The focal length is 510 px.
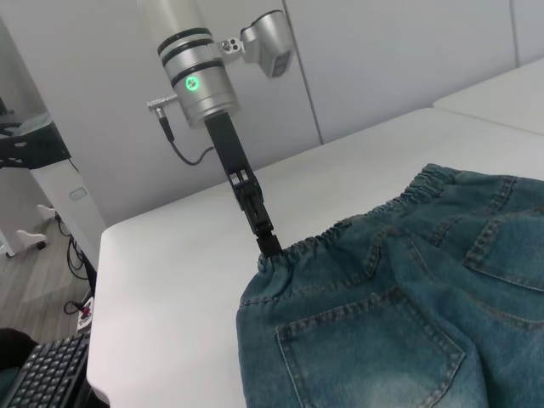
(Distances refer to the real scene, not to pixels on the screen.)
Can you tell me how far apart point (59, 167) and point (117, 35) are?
0.86m

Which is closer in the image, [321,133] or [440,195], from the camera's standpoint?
[440,195]

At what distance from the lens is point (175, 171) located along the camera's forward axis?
0.83m

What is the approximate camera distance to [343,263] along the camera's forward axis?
1.622ft

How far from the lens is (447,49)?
2.852 ft

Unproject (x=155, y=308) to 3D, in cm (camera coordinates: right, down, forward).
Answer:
(-12.8, 10.9, 54.6)

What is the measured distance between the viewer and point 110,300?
59.3 cm

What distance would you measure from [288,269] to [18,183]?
107.94 inches

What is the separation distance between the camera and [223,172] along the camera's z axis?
0.85 m

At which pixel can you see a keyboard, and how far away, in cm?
[42,374], 84.4 cm

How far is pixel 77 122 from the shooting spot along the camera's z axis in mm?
762

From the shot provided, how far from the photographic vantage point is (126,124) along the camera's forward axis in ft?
2.56

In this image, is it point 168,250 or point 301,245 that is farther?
point 168,250

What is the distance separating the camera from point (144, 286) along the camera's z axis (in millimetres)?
597

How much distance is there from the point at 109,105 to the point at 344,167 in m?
0.36

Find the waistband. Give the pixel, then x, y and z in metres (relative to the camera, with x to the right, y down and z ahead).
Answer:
[357,224], at (0.083, 0.020, 0.528)

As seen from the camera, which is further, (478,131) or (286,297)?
(478,131)

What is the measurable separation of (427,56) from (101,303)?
638 mm

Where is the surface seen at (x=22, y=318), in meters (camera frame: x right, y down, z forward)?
(-1.019, 0.454, 2.085)
